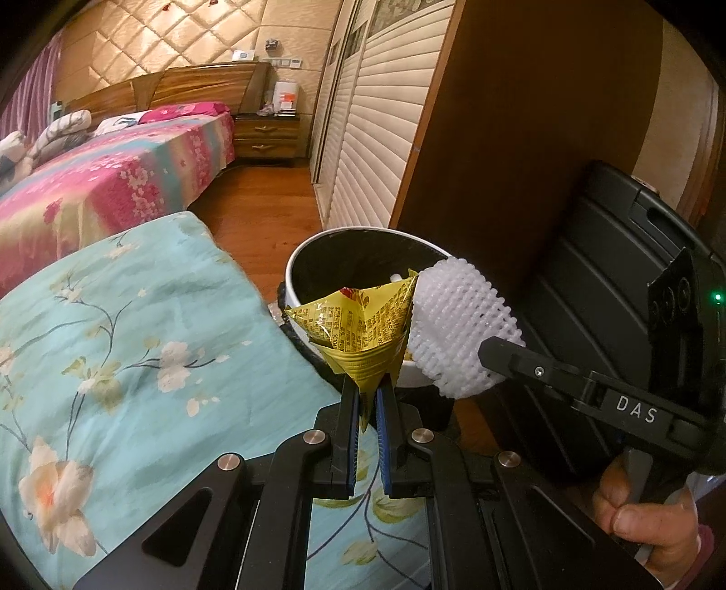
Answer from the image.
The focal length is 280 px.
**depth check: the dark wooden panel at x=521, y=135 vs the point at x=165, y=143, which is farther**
the point at x=165, y=143

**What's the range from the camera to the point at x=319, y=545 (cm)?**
11.7 cm

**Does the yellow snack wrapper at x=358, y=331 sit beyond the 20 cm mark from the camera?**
no

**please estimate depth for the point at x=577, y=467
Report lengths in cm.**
36.8 cm

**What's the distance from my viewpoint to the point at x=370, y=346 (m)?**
0.099 m

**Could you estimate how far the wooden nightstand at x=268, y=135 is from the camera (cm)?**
162.0 cm

